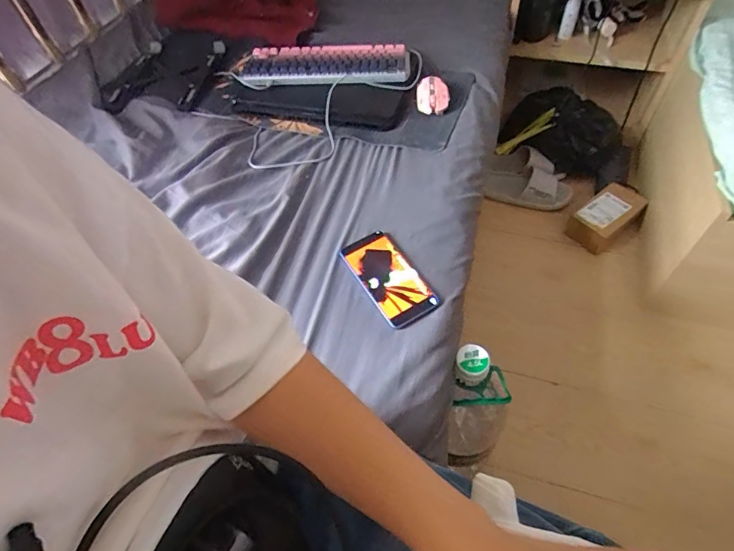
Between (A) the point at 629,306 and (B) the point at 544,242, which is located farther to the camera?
(B) the point at 544,242

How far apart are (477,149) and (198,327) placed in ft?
2.185

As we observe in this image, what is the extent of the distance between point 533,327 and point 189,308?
33.92 inches

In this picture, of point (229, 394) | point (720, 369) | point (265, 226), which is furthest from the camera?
point (720, 369)

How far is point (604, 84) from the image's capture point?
3.775ft

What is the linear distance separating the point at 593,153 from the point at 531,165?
16.0cm

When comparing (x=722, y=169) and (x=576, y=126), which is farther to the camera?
(x=576, y=126)

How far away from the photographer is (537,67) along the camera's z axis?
1.206m

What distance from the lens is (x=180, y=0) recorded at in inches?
44.36

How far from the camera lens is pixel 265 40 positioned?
3.500 feet

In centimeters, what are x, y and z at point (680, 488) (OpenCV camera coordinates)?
(57.4, 39.1, 75.8)

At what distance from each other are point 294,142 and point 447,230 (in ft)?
1.266

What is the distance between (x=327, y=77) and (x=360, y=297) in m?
0.542

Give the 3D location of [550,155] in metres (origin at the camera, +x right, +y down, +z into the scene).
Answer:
(0.519, -0.337, 1.199)

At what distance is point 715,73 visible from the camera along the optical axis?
904 millimetres

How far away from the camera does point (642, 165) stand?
1.177m

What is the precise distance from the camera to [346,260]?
67.5 cm

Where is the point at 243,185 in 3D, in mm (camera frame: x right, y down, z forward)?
(-220, -161, 796)

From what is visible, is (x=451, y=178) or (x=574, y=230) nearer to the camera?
(x=451, y=178)

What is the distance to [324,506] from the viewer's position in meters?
0.322

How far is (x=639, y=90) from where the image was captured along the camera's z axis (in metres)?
1.152

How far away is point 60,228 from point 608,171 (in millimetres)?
1365

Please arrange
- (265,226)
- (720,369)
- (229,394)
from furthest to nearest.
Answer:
1. (720,369)
2. (265,226)
3. (229,394)
